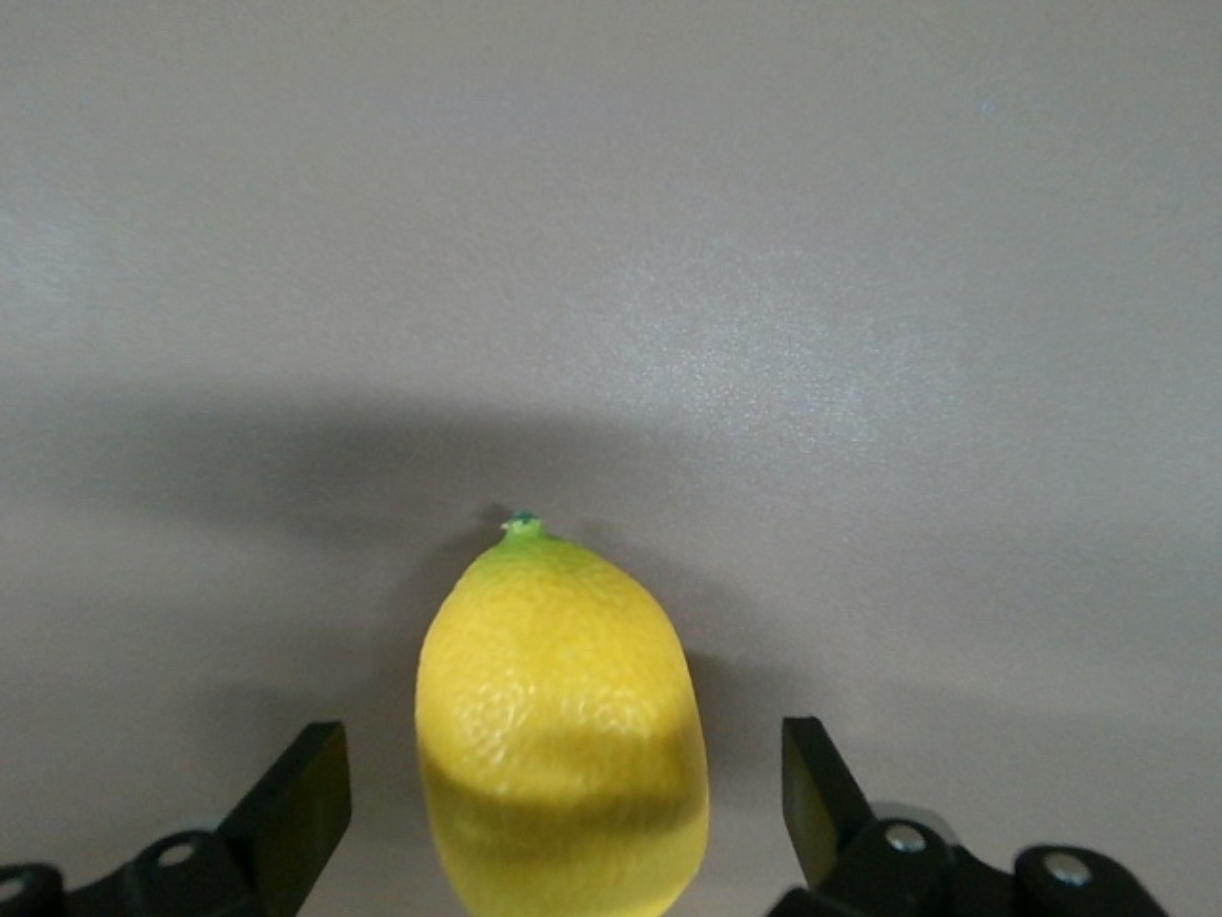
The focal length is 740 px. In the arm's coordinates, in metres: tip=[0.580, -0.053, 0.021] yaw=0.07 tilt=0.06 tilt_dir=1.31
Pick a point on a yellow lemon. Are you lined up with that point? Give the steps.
Yellow lemon: pixel (562, 736)
Where the gripper would land: (567, 730)
Offset right in the image ≈ 0.001 m
Offset up in the image ≈ 0.014 m
Image right, in the arm's axes = (cos(yaw), sin(yaw)) = (cos(0.07), sin(0.07)) = (0.998, 0.070)
Image up, in the arm's axes = (-sin(yaw), cos(yaw)) = (-0.070, 0.998)
Move = offset right * image right + offset up * image up = 0.001 * (0.998, 0.070) + 0.014 * (-0.070, 0.998) = (0.000, 0.014) m
Target = tip + move = (0.580, -0.053) + (0.000, 0.014) = (0.580, -0.039) m
Length of the move = sqrt(0.000^2 + 0.014^2) = 0.014 m
Lined up (within 0.02 m)? 0.014 < 0.02, so yes
